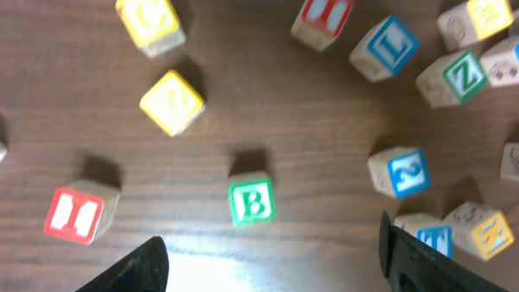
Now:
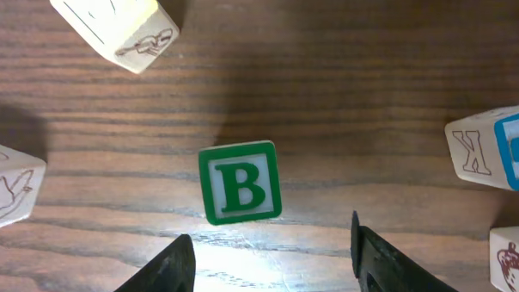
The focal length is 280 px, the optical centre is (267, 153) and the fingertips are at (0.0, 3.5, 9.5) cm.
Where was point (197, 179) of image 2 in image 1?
[219, 198]
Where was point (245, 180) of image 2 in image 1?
[254, 199]
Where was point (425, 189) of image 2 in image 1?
[357, 197]
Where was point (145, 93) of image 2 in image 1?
[183, 146]
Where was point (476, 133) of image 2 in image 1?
[381, 166]
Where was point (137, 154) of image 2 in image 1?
[180, 184]
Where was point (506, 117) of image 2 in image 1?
[393, 158]
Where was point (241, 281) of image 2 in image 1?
[248, 258]
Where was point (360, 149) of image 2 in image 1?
[318, 175]
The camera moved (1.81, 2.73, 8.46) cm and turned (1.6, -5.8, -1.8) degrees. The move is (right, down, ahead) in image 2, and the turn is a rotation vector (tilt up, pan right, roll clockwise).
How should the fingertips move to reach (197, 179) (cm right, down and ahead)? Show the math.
Same point in image 1: (219, 198)
Lens distortion: small
With the camera's turn undone = (219, 198) rotated by (-1.6, 5.8, 1.8) degrees = (246, 204)
Disparity in x = 246 - 197 = 49 px
Pixels from centre = 246 - 267 = -21 px
Depth = (focal length * move right - pixels from centre * move ahead) / disparity = (280 * 1.81 - (-21) * 8.46) / 49 = (506.8 - (-177.66)) / 49 = 684.46 / 49 = 14.0 cm
Right of the camera = (x - centre x) * depth / focal length = (197 - 267) * 14.0 / 280 = -3.5 cm
Down from the camera = (y - centre y) * depth / focal length = (179 - 153) * 14.0 / 280 = 1.3 cm
Offset = (right, down, depth) - fingertips = (-3.5, 1.3, 14.0) - (0.0, 3.5, 9.5) = (-3.5, -2.2, 4.5) cm
Between the fingers? no
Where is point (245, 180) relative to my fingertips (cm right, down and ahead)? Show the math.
Same point in image 1: (254, 199)
Lens distortion: small
With the camera's turn undone = (254, 199) rotated by (-1.6, 5.8, 1.8) degrees = (281, 207)
Disparity in x = 281 - 245 = 36 px
Pixels from centre = 281 - 267 = 14 px
Depth = (focal length * move right - pixels from centre * move ahead) / disparity = (280 * 1.81 - 14 * 8.46) / 36 = (506.8 - 118.44) / 36 = 388.36 / 36 = 10.8 cm
Right of the camera = (x - centre x) * depth / focal length = (245 - 267) * 10.8 / 280 = -0.8 cm
Down from the camera = (y - centre y) * depth / focal length = (180 - 153) * 10.8 / 280 = 1.0 cm
Offset = (right, down, depth) - fingertips = (-0.8, 1.0, 10.8) - (0.0, 3.5, 9.5) = (-0.8, -2.5, 1.3) cm
Between the fingers? no
